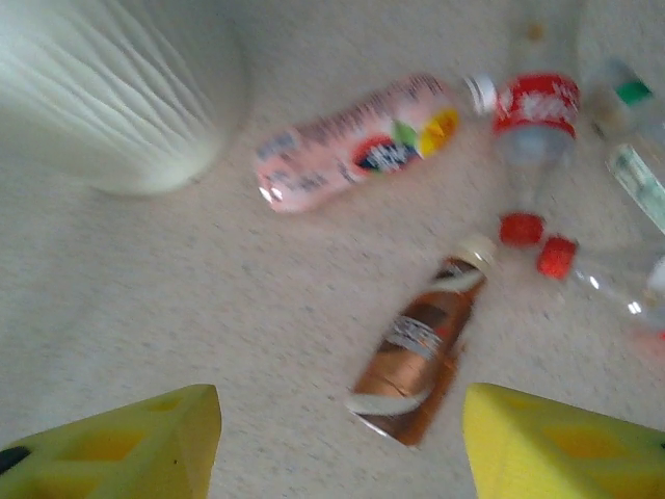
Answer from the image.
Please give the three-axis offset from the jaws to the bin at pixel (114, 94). Relative to the jaws and in their own frame, the bin at pixel (114, 94) is 153 millimeters to the left, 48 millimeters up and 227 millimeters forward.
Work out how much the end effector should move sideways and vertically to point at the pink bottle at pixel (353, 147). To center the pink bottle at pixel (353, 147) on the tool axis, the gripper moves 13 millimeters to the right and 5 millimeters up.
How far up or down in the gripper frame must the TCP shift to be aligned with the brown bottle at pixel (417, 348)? For the arm to point straight at the brown bottle at pixel (417, 348), its up/down shift in the gripper's own frame is 104 millimeters down.
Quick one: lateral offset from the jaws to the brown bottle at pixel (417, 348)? The side offset from the fingertips to the brown bottle at pixel (417, 348) works out to 53 millimeters to the right.
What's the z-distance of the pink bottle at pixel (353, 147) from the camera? The pink bottle at pixel (353, 147) has a depth from the camera of 323 millimeters.
